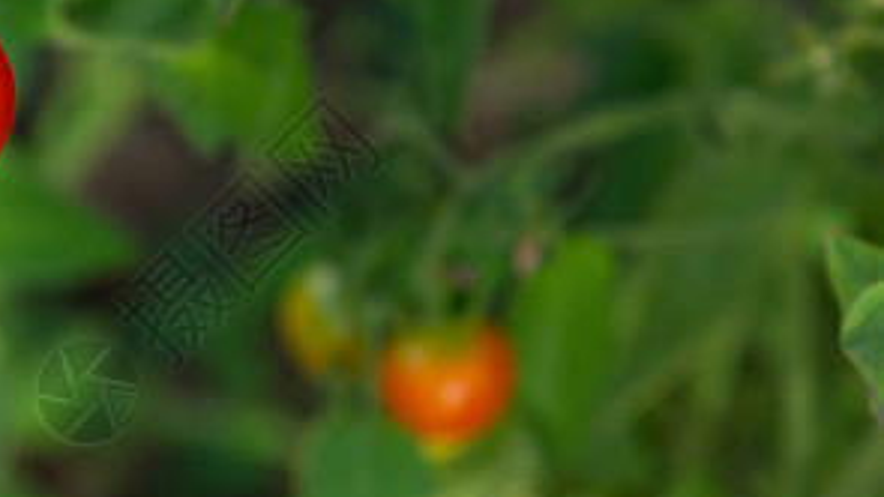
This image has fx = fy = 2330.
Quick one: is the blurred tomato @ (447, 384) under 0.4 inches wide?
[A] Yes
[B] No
B
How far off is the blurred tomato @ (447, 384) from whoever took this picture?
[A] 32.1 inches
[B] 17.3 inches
B
